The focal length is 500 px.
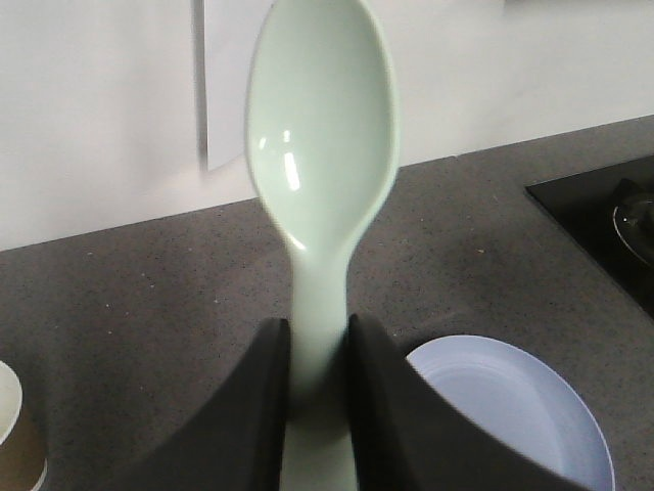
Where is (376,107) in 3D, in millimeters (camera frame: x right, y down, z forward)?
(16, -29, 133)

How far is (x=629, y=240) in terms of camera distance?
2.370ft

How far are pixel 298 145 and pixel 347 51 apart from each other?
2.8 centimetres

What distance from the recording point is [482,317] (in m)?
0.617

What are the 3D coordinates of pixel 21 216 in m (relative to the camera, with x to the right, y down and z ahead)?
(-0.334, -0.004, 0.587)

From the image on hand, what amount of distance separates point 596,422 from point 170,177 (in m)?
0.539

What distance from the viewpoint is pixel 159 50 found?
1.680 ft

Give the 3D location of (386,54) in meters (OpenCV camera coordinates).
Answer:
(0.019, -0.043, 0.131)

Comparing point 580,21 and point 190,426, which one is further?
point 580,21

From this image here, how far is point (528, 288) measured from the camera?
0.657m

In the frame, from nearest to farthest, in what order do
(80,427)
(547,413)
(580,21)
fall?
1. (80,427)
2. (547,413)
3. (580,21)

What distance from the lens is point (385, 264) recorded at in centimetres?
65.9

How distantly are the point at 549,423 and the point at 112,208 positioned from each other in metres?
0.549

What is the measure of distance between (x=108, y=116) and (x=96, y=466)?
341 millimetres

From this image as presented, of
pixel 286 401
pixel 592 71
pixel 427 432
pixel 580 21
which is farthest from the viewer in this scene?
pixel 592 71

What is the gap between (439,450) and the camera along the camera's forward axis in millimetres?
68

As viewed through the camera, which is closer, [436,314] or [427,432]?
[427,432]

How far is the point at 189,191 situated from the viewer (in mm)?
661

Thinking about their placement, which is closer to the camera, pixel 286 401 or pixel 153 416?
pixel 286 401

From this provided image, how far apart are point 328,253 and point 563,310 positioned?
2.000 feet

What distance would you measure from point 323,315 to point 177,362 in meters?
0.461

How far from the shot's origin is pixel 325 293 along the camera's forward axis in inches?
4.62

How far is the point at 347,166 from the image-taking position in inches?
5.17
